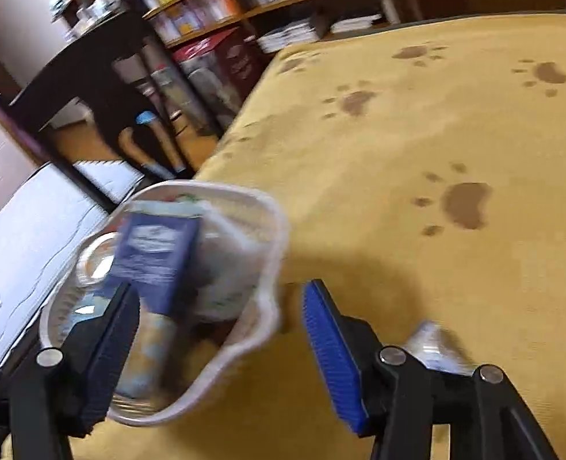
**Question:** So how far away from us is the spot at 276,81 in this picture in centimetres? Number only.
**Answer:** 43.9

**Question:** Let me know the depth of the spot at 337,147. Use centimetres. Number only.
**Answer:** 32.8

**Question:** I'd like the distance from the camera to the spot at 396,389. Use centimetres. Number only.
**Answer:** 7.2

